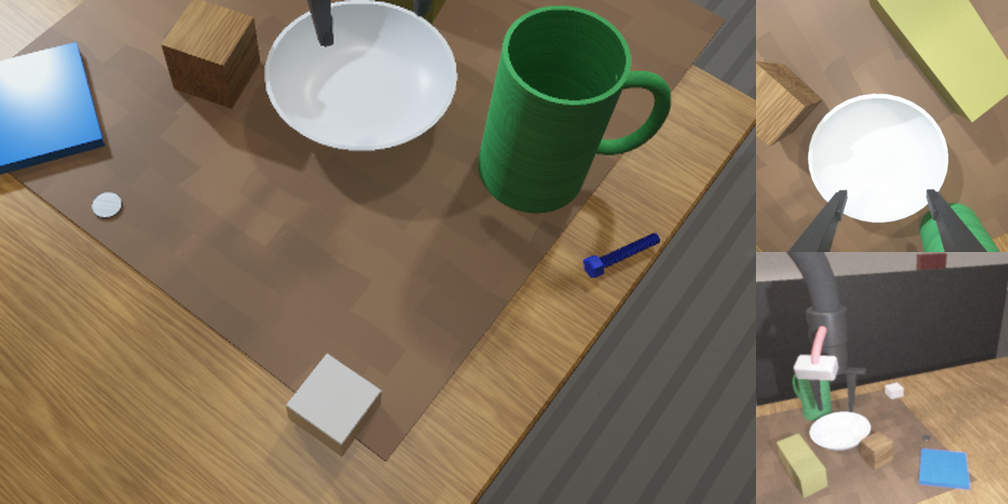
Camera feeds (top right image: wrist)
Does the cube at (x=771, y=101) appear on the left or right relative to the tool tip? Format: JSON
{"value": "left"}

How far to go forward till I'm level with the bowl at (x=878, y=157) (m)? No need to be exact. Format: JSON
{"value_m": 0.07}

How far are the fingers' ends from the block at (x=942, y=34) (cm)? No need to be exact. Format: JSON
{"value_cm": 12}

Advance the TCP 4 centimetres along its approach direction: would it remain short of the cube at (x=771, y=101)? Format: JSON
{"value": false}

